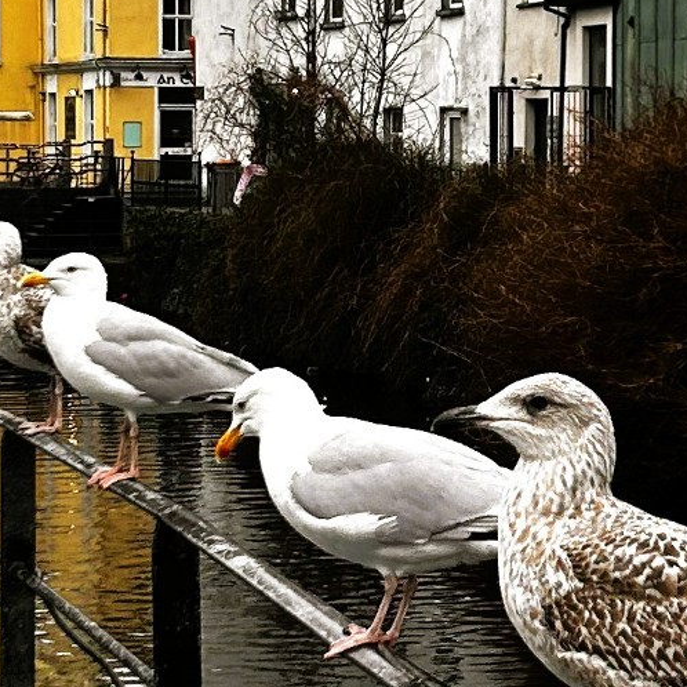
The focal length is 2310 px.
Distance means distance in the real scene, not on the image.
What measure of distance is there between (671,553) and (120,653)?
1344 mm

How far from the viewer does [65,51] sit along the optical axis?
61.9 m

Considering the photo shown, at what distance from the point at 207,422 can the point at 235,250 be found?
378cm

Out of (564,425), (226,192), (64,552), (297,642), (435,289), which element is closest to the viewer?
(564,425)

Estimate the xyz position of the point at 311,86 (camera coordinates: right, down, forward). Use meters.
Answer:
(-0.44, -3.47, 31.07)

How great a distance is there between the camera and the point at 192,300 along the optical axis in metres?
34.1

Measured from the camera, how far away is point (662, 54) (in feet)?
104

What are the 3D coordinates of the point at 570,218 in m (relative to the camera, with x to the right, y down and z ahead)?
(1.95, -1.08, 19.93)

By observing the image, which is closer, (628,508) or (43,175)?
(628,508)

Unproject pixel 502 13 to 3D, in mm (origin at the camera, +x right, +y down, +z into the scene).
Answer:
(2614, -5420, 37848)

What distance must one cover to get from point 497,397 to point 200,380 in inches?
120

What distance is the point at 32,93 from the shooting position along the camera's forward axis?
64.8 metres

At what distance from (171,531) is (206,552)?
0.71ft

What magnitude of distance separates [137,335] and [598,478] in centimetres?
316

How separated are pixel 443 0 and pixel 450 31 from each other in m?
0.63

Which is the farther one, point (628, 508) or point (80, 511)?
point (80, 511)

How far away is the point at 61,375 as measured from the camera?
8.23m

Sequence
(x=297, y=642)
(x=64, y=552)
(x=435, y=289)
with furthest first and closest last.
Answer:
(x=435, y=289) > (x=64, y=552) > (x=297, y=642)

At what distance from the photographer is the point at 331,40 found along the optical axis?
4377 cm

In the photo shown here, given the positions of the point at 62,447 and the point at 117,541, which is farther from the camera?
the point at 117,541

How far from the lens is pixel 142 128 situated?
5913 cm

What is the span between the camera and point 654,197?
19.0 metres

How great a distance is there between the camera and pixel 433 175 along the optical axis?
27.9m
